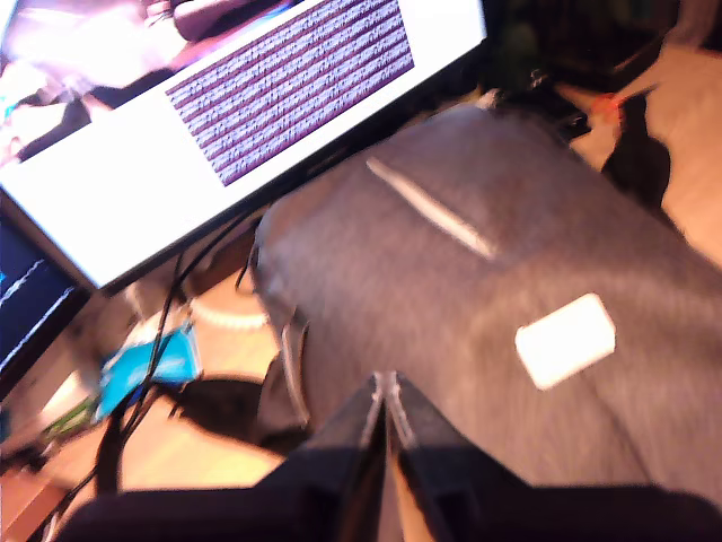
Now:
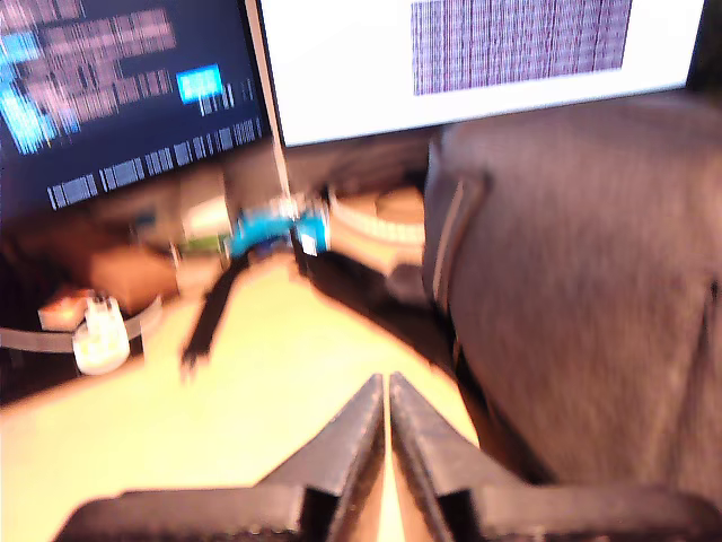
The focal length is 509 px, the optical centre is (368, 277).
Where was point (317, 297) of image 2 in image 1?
[200, 436]
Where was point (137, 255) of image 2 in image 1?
[4, 479]
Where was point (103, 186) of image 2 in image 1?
out of view
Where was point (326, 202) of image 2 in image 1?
[186, 309]
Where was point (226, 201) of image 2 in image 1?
[73, 370]
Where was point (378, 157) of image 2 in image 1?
[219, 233]
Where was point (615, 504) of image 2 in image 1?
on the gripper
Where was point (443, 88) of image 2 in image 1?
[247, 168]
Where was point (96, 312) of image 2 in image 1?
out of view
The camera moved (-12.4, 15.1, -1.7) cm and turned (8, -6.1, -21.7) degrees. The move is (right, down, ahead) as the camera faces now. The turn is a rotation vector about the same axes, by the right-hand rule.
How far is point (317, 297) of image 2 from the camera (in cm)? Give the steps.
In image 1: (200, 436)
Lens distortion: small
With the camera's turn undone = (200, 436) rotated by (-8, 6.1, 21.7) degrees = (191, 443)
Shift in y = 443 - 297 = 146 px
Pixels from centre = 443 - 277 = 166 px
Depth = (focal length * move down - pixels from centre * move ahead) / shift = (509 * 15.1 - 166 * (-1.7)) / 146 = (7685.9 - (-282.2)) / 146 = 7968.1 / 146 = 54.6 cm
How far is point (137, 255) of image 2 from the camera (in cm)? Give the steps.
In image 1: (4, 479)
Lens distortion: small
With the camera's turn undone = (4, 479) rotated by (-8, 6.1, 21.7) degrees = (7, 407)
Shift in y = 407 - 255 = 152 px
Pixels from centre = 407 - 277 = 130 px
Depth = (focal length * move down - pixels from centre * move ahead) / shift = (509 * 15.1 - 130 * (-1.7)) / 152 = (7685.9 - (-221)) / 152 = 7906.9 / 152 = 52.0 cm
